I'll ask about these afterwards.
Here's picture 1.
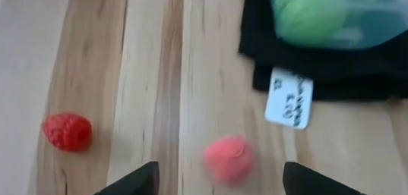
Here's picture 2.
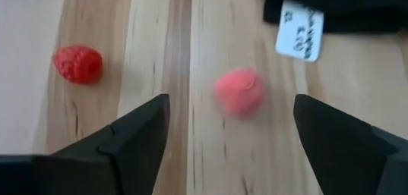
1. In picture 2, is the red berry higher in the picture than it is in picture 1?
Yes
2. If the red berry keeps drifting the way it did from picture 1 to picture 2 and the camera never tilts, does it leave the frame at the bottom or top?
Top
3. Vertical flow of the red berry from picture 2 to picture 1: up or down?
Down
